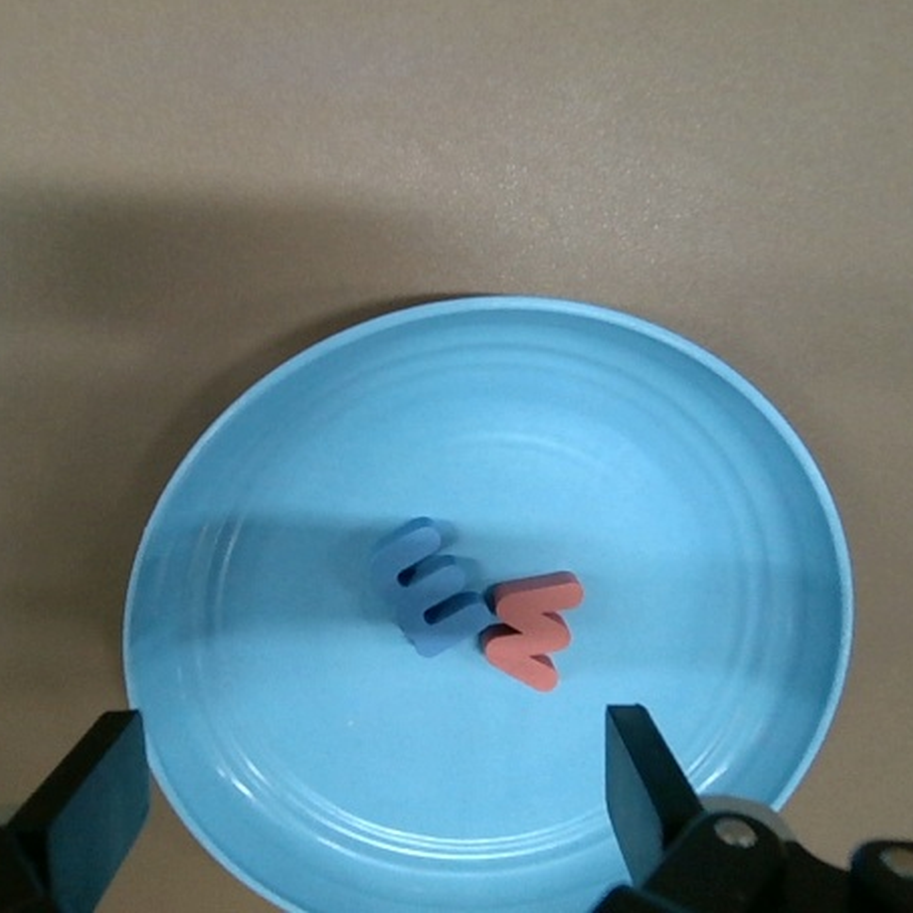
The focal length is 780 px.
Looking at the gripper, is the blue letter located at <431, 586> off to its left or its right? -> right
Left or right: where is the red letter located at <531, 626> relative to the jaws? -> right
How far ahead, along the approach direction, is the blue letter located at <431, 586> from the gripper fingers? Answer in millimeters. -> 55
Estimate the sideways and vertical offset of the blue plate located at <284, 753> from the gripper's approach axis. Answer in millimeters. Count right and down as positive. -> [-31, 43]
